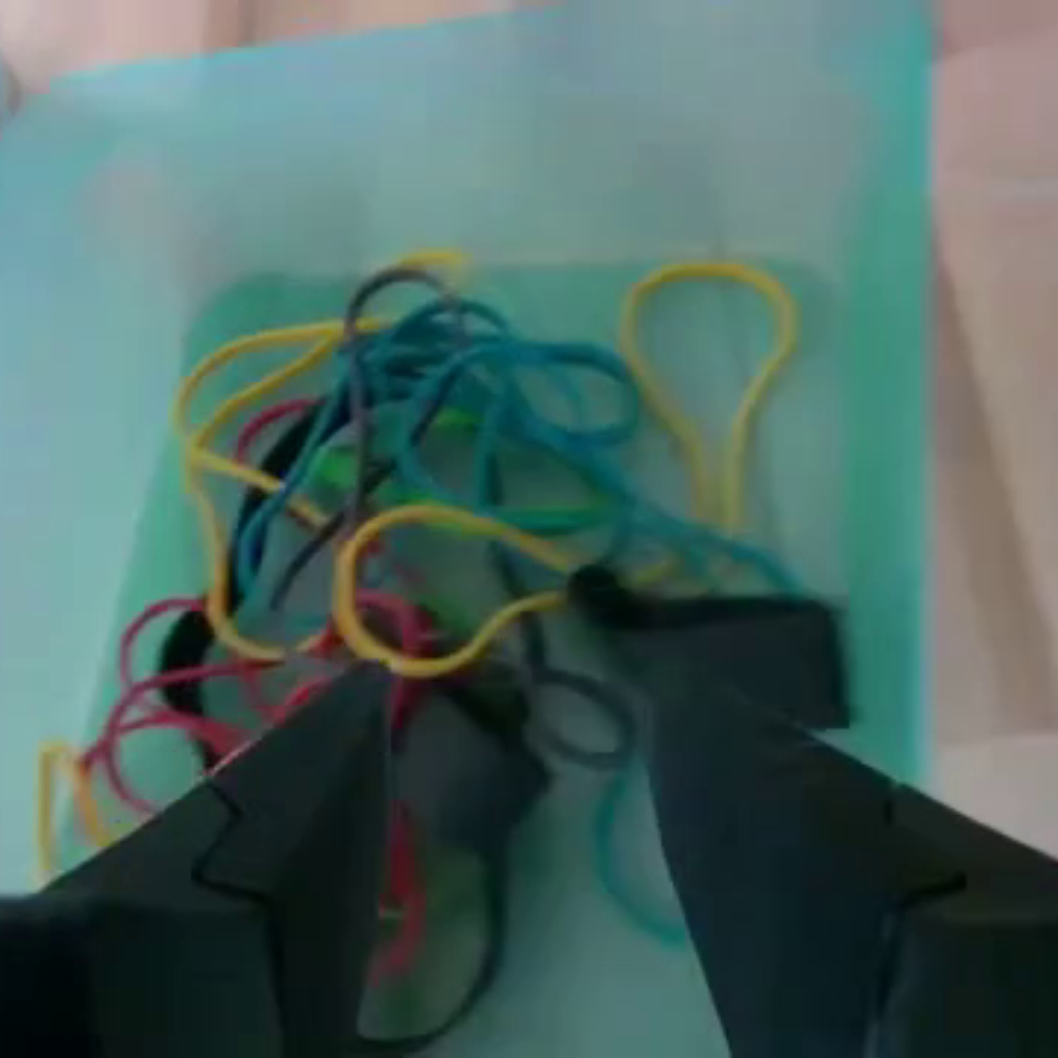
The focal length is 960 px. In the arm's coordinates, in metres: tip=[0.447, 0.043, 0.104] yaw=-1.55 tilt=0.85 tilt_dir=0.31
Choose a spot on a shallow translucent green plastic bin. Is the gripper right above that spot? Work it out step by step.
Shallow translucent green plastic bin: pixel (592, 142)
Where the gripper would land: (629, 827)
Gap right in the picture ≈ 0.008 m, ignoring height (the point only appears left of the landing spot because of the viewpoint)
Gap up in the picture ≈ 0.156 m
Picture right, in the arm's axes = (cos(yaw), sin(yaw)) = (cos(-1.55), sin(-1.55)) = (0.021, -1.000)
Picture up, in the arm's axes = (-sin(yaw), cos(yaw)) = (1.000, 0.021)
Move = gap right * picture right + gap up * picture up = 0.008 * (0.021, -1.000) + 0.156 * (1.000, 0.021) = (0.156, -0.005) m
Goal = tip + move = (0.447, 0.043) + (0.156, -0.005) = (0.603, 0.038) m
Length of the move = sqrt(0.156^2 + (-0.005)^2) = 0.156 m
Lined up (within 0.02 m)? 0.156 >= 0.02, so no
